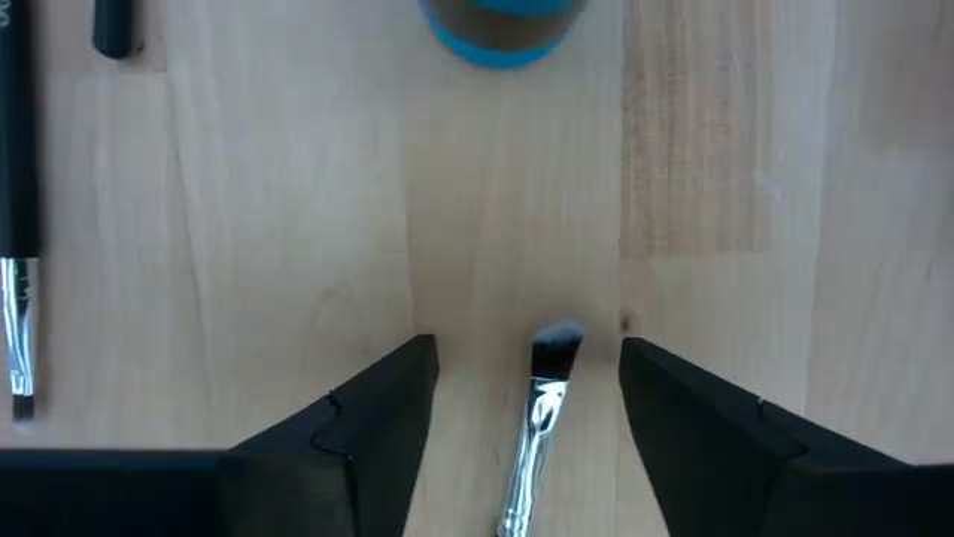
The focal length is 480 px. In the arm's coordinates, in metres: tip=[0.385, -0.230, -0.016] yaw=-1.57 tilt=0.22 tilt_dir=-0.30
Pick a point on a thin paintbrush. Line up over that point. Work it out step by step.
Thin paintbrush: at (550, 366)
Where the gripper would land: (526, 357)
Offset right in the image ≈ 0.003 m
Offset up in the image ≈ 0.002 m
Image right, in the arm's axes = (cos(yaw), sin(yaw)) = (cos(-1.57), sin(-1.57)) = (0.001, -1.000)
Image up, in the arm's axes = (-sin(yaw), cos(yaw)) = (1.000, 0.001)
Move = offset right · image right + offset up · image up = 0.003 · (0.001, -1.000) + 0.002 · (1.000, 0.001) = (0.002, -0.003) m
New position = tip + move = (0.385, -0.230) + (0.002, -0.003) = (0.387, -0.233) m
Length of the move = √(0.002² + (-0.003)²) = 0.004 m
Lined up to begin with (within 0.02 m)? 0.004 < 0.02, so yes
